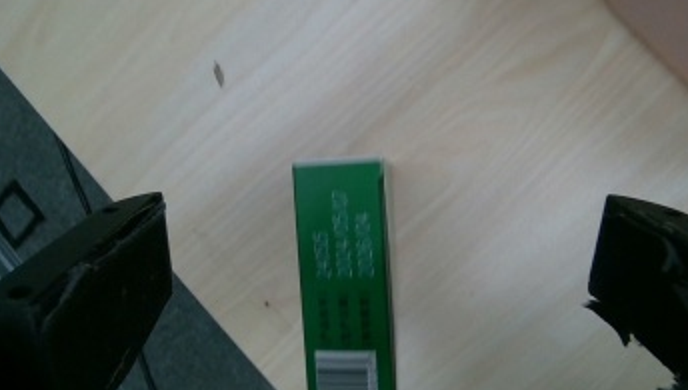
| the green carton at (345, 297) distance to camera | 5.2in |
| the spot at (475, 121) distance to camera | 10.3in |
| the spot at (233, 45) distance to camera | 10.9in |
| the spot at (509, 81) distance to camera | 10.2in |
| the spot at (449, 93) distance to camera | 10.4in |
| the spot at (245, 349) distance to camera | 11.4in |
